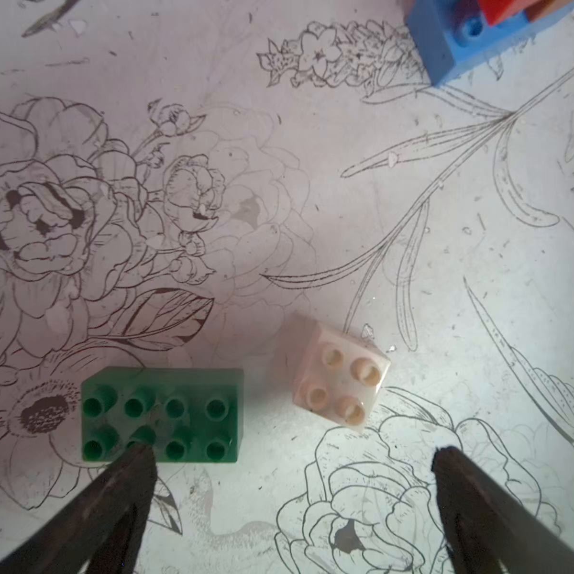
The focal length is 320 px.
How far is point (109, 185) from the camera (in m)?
0.144
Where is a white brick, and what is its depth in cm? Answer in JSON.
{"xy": [339, 378], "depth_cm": 13.2}
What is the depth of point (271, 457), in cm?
15.4
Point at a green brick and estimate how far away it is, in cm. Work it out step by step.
Location: (160, 415)
Edges: (81, 415), (242, 415)
Size in the image = 242 - 81 = 161 px
Physical size ≈ 6.2 cm
Depth = focal length * physical size / size in the image = 320 * 6.2 / 161 = 12.3 cm
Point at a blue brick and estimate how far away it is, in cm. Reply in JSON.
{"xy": [449, 44], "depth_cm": 12.7}
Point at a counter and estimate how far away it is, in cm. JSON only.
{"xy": [498, 298], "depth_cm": 15.2}
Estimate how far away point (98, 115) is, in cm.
14.2
